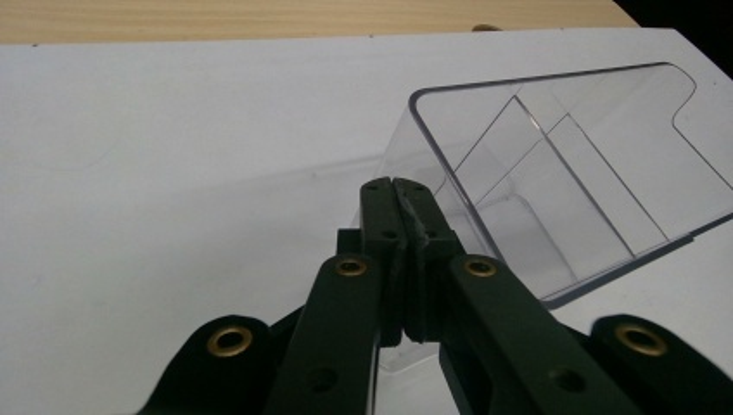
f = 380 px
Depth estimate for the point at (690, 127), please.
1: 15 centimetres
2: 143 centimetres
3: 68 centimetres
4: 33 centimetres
4
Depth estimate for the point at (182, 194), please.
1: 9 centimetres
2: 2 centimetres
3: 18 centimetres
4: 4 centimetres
3
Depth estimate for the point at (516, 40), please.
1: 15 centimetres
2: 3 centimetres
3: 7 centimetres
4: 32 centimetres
4
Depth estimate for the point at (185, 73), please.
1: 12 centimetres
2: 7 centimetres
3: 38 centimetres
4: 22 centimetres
4
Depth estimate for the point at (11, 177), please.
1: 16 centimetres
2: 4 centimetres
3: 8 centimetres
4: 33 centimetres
1
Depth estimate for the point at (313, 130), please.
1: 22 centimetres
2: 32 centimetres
1
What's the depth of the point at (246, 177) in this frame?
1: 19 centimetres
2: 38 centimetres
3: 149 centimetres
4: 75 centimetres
1
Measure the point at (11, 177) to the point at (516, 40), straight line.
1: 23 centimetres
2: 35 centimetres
2
